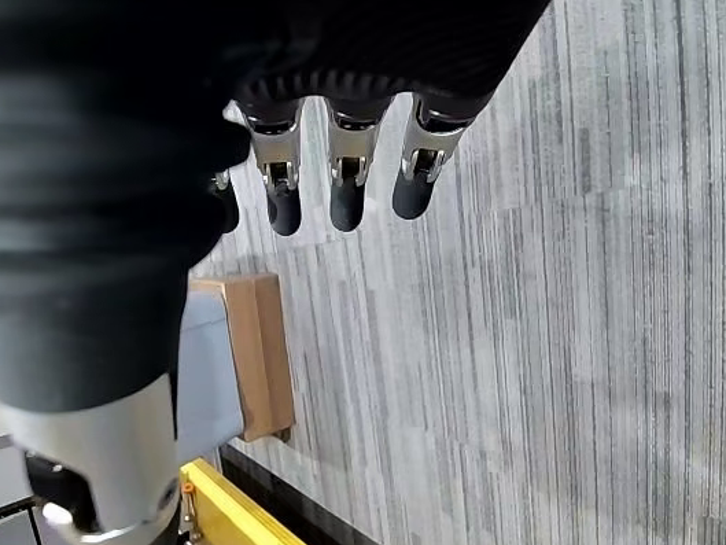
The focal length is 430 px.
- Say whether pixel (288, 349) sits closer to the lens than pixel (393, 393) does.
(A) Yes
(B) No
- B
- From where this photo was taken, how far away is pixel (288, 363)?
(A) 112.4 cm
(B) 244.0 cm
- A
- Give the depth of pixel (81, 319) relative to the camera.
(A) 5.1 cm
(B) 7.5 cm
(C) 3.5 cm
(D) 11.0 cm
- A
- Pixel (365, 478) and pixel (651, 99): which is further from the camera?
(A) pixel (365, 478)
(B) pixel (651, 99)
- A
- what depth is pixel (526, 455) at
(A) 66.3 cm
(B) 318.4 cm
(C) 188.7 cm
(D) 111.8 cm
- A
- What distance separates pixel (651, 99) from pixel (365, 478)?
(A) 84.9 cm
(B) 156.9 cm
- A
